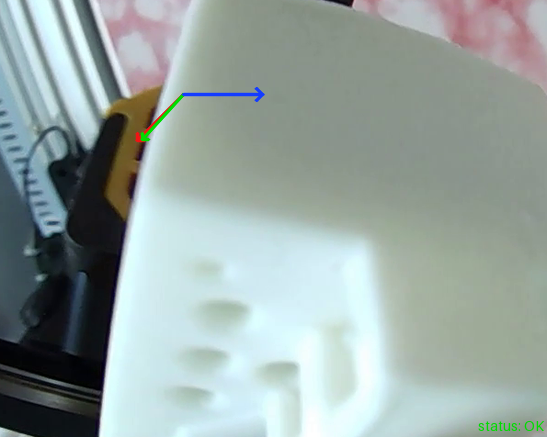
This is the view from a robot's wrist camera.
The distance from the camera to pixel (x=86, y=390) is 10.7 cm.
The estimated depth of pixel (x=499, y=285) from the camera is 4.0 cm.
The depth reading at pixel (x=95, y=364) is 11.1 cm.
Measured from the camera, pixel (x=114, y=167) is 12.9 cm away.
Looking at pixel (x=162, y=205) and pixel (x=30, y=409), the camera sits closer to pixel (x=162, y=205).
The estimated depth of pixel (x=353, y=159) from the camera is 4.4 cm.
